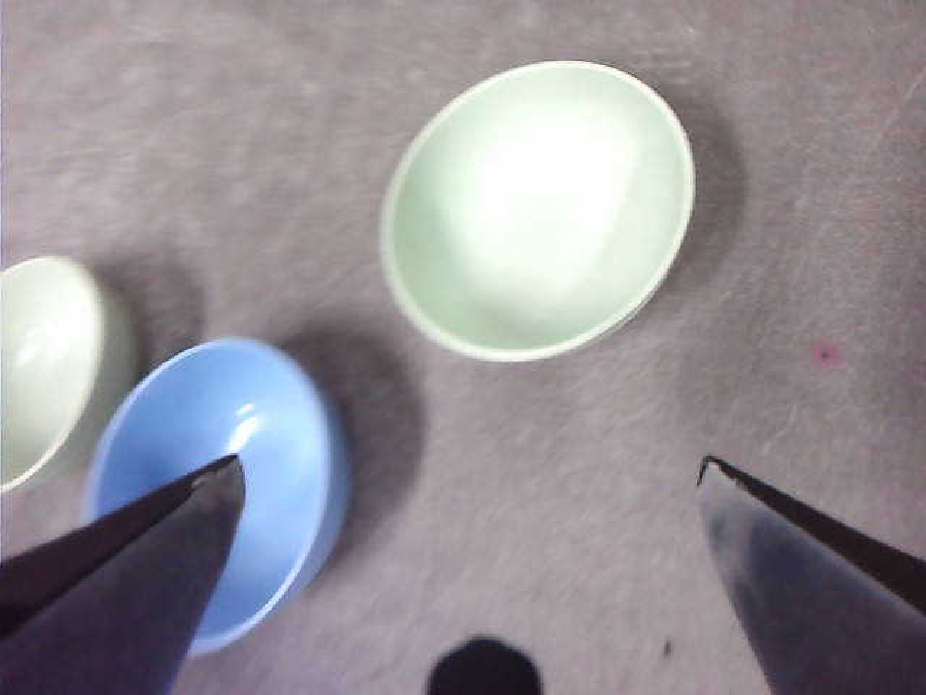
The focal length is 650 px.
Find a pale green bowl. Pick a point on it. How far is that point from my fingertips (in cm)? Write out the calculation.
Where the fingertips would meet: at (473, 471), depth ≈ 13.4 cm
Pale green bowl: at (538, 207), depth ≈ 33.3 cm
Ahead = object depth - fingertip depth = 33.3 - 13.4 = 19.9 cm
Right of the fingertips ≈ 3.3 cm
Down from the fingertips ≈ -9.6 cm
Distance = sqrt(ahead^2 + right^2 + down^2) = sqrt(19.9^2 + 3.3^2 + (-9.6)^2) = 22.3 cm
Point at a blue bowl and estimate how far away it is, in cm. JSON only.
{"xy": [277, 500], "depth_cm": 34.7}
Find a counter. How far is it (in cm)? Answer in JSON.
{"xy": [608, 479], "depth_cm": 28.9}
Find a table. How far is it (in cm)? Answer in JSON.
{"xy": [579, 494], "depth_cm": 29.2}
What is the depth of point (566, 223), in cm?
32.5
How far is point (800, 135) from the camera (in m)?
0.296
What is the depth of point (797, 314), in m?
0.278
